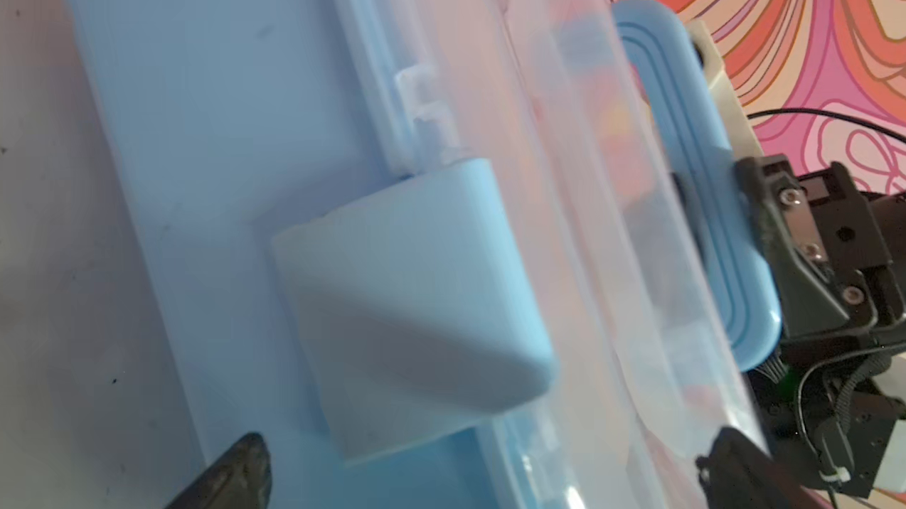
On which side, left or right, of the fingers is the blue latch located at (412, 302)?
left
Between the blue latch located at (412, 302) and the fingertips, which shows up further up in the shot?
the blue latch located at (412, 302)
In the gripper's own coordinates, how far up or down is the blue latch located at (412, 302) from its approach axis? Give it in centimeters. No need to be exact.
3 up
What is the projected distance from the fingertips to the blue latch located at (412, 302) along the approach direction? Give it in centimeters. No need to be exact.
1
